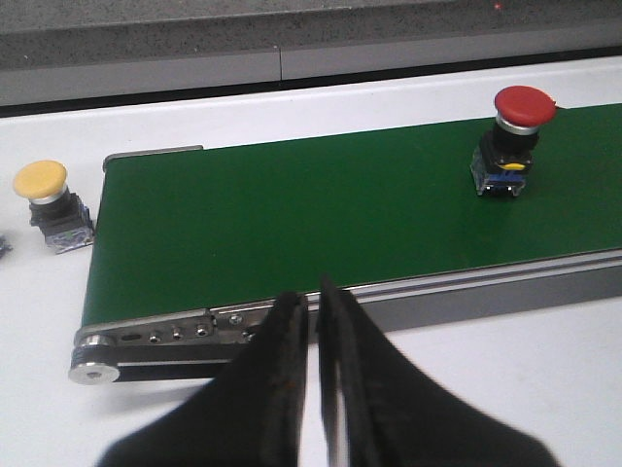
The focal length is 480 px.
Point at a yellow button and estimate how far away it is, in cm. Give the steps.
Location: (42, 179)
Edges: (14, 179), (65, 179)
Size in pixels = 65 - 14 = 51 px
True size ≈ 3.7 cm
Depth = focal length · true size / size in pixels = 480 · 3.7 / 51 = 34.8 cm
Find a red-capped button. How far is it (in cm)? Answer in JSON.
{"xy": [523, 106], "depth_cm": 30.4}
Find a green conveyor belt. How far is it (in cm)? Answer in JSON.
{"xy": [212, 228], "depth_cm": 34.1}
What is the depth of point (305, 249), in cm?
32.8
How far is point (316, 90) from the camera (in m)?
0.564
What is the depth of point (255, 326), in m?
0.307
